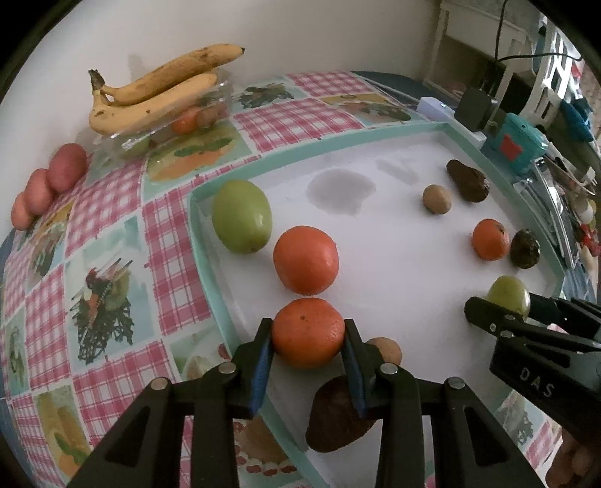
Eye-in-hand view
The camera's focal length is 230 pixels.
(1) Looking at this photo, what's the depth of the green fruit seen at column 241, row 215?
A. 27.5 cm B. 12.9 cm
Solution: B
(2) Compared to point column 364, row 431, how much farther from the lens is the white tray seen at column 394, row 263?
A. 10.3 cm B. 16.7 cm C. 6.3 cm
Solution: C
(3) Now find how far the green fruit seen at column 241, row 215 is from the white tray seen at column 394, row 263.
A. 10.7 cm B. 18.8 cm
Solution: A
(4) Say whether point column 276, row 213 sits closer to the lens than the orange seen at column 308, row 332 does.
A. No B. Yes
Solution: A
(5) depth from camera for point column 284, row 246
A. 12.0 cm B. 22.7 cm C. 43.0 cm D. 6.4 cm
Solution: A
